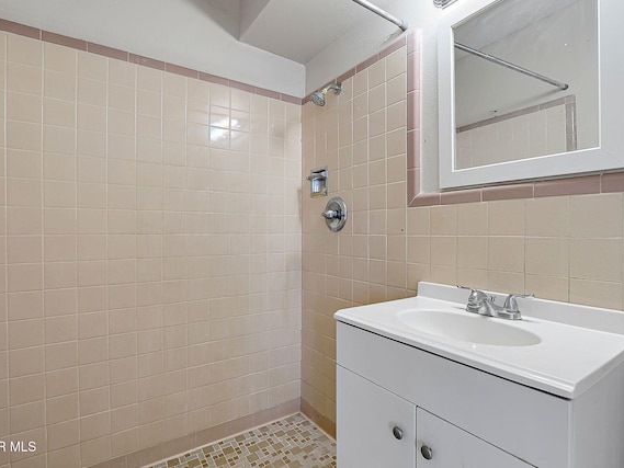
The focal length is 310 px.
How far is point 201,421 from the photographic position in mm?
1647

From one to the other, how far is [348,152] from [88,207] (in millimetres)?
1247

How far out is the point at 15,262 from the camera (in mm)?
1243

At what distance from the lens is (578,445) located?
556 millimetres

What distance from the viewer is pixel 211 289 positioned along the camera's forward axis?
168 cm

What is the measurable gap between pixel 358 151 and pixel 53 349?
163 centimetres

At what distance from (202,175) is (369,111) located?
3.00 feet

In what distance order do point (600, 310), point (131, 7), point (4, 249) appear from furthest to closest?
point (131, 7), point (4, 249), point (600, 310)

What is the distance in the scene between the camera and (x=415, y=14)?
4.27 ft

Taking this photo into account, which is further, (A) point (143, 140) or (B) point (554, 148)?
(A) point (143, 140)

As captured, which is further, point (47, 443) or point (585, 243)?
point (47, 443)

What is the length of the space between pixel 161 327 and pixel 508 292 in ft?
4.94

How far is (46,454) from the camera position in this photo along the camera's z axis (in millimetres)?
1294

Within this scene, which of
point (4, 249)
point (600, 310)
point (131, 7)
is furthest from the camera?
point (131, 7)

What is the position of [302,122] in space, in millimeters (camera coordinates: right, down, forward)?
(-63, -711, 1982)

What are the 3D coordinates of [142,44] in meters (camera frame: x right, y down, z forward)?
(-0.81, -0.90, 1.48)

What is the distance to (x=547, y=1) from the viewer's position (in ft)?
3.16

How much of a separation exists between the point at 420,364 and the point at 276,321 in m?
1.25

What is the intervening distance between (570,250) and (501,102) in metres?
0.54

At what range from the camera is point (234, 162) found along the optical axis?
5.72 feet

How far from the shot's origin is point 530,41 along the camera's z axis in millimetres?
1001

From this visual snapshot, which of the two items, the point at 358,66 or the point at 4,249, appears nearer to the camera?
the point at 4,249

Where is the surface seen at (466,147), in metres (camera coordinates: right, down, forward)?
(0.57, -0.32, 1.15)
